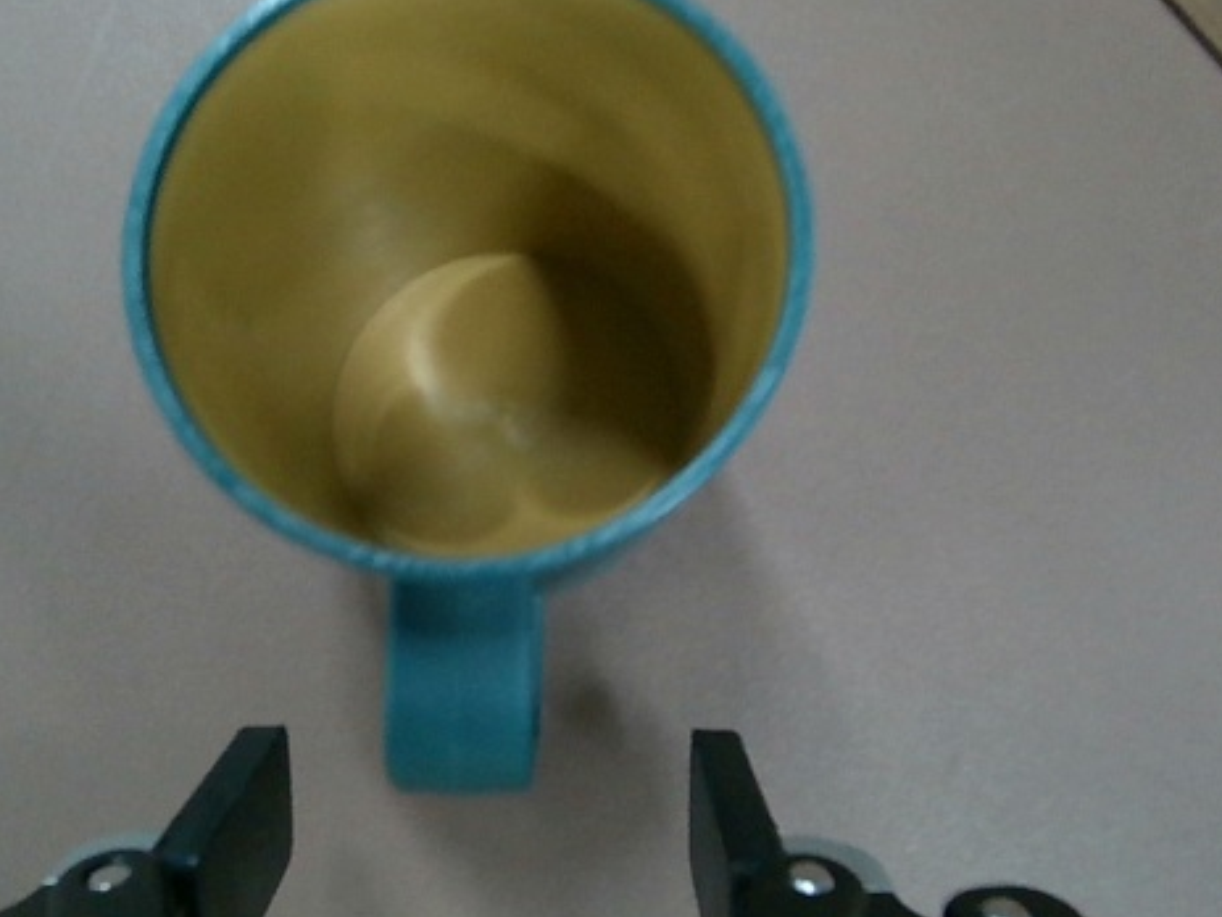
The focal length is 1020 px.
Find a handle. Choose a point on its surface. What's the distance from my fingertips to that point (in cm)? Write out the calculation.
Where the fingertips would meet: pixel (486, 814), depth ≈ 16.4 cm
Handle: pixel (464, 678), depth ≈ 11.9 cm
Forward = object depth - fingertip depth = 11.9 - 16.4 = -4.5 cm
Right of the fingertips ≈ 0.0 cm
Down from the fingertips ≈ -3.3 cm
Distance = √(forward² + right² + down²) = √((-4.5)² + 0.0² + (-3.3)²) = 5.6 cm
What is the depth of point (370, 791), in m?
0.198
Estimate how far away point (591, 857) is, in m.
0.195
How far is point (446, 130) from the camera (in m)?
0.166
